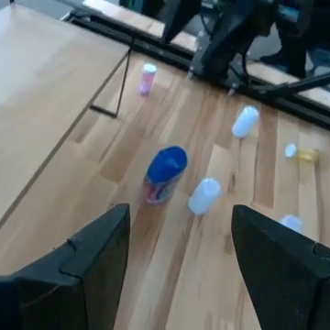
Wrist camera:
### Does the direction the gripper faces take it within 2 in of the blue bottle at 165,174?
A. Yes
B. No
B

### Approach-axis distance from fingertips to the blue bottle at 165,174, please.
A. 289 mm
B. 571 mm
A

